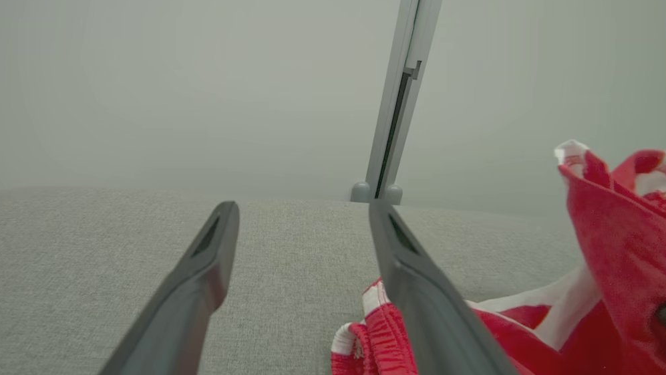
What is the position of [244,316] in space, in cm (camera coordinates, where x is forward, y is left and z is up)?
(22.9, 6.2, -9.1)

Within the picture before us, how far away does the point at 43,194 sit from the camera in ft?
1.178

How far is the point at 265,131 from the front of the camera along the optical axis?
68.0 centimetres

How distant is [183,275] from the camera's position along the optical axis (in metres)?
0.074

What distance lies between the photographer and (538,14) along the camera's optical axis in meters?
0.610

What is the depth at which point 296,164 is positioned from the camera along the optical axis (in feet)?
2.373

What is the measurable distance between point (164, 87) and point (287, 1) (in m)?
0.287

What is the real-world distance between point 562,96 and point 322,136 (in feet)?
1.637

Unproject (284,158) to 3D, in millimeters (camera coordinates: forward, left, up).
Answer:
(713, 105, 65)

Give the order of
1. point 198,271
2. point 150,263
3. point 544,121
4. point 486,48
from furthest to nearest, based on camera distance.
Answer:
point 544,121 → point 486,48 → point 150,263 → point 198,271

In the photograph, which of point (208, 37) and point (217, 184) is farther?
point (217, 184)

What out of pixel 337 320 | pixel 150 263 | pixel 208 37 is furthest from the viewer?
pixel 208 37

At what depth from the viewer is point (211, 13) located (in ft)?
1.854

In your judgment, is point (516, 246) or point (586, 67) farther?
point (586, 67)

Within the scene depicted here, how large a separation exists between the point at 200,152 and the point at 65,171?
0.311 metres

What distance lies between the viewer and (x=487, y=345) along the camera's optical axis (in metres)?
0.061

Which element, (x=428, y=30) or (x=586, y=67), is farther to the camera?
(x=586, y=67)

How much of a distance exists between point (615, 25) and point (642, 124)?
241mm

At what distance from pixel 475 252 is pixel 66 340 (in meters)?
0.347

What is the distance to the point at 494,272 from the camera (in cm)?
31.2

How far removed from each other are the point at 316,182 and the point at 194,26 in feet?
1.285

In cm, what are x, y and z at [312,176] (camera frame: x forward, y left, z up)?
(74.0, 4.7, 2.6)

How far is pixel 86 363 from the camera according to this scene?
0.603 ft
